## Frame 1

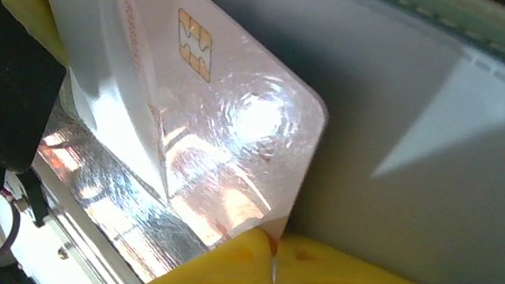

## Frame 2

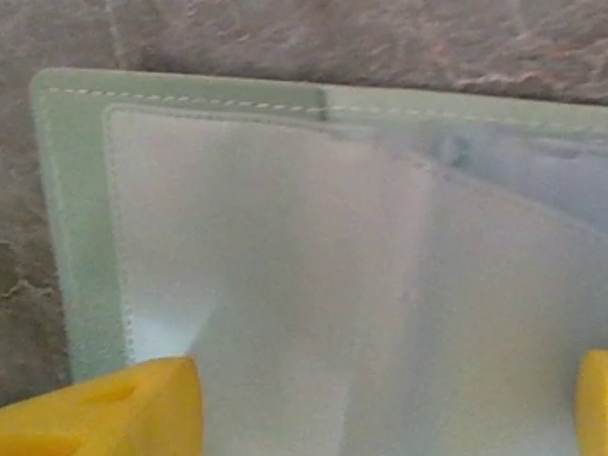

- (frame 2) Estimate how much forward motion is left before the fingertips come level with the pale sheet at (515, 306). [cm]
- ~0.8 cm
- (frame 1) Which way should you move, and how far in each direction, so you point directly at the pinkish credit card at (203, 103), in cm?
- 1.5 cm left, 3.2 cm up
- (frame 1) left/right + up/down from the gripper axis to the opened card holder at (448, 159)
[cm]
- 2.4 cm right, 3.7 cm up
